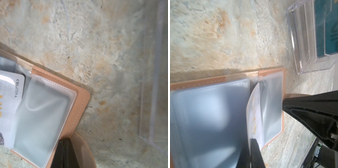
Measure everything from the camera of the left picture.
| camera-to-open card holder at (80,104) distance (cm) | 9 |
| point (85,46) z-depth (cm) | 8 |
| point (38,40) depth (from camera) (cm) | 8 |
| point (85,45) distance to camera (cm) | 8 |
